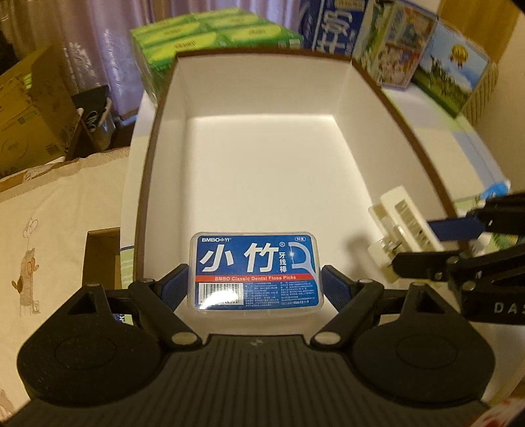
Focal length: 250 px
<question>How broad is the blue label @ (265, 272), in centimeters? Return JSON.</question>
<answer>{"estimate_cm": 4.5}</answer>
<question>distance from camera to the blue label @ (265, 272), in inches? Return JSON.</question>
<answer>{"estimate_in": 5.5}</answer>
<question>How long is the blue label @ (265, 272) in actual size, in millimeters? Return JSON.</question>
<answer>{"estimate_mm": 73}</answer>
